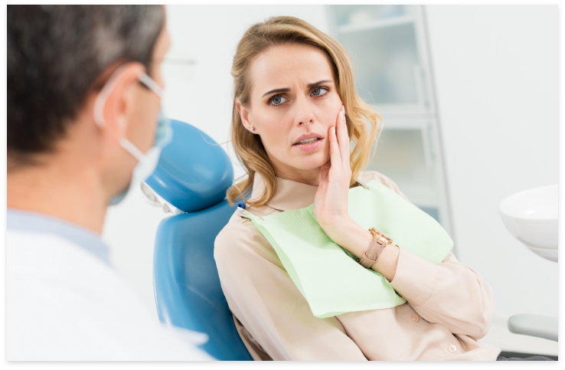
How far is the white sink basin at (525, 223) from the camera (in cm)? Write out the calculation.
Endpoints: (554, 184), (554, 261)
Real size: about 18.8 cm
Size in pixels = 261 - 184 = 77 px
Focal length: about 510 px
Distance from the camera = focal length * real size / size in pixels = 510 * 18.8 / 77 = 124.5 cm
